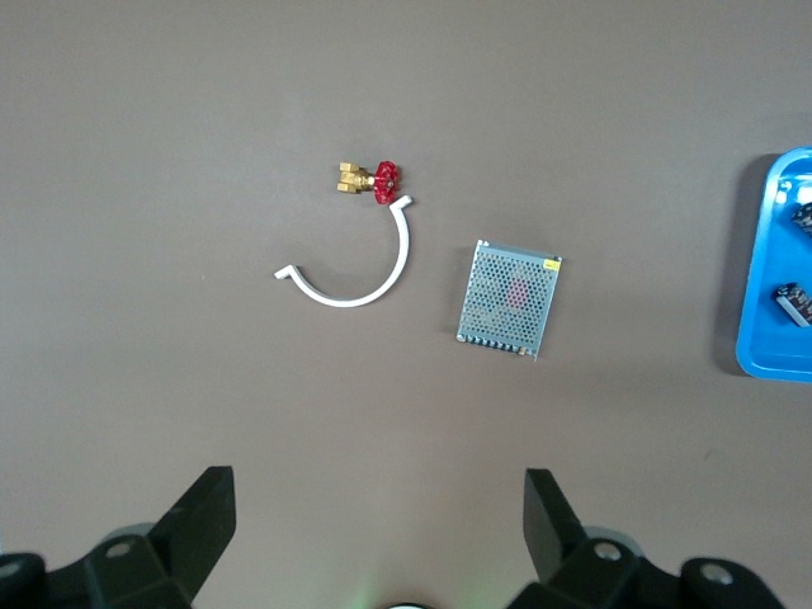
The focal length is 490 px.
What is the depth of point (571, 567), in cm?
10.0
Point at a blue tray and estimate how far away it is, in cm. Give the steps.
Location: (774, 349)
Edge pixels: (774, 164), (774, 378)
Size in pixels = 378 − 164 = 214 px
Physical size ≈ 24.7 cm
Depth = focal length × physical size / size in pixels = 490 × 24.7 / 214 = 56.6 cm
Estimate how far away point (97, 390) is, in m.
0.711
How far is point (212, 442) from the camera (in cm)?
70.4
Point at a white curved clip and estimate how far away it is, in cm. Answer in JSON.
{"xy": [396, 208], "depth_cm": 60.0}
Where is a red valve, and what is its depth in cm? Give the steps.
Location: (387, 176)
Edge pixels: (384, 204), (388, 161)
Size in pixels = √((388 − 384)² + (204 − 161)²) = 43 px
Physical size ≈ 5.0 cm
Depth = focal length × physical size / size in pixels = 490 × 5.0 / 43 = 57.0 cm
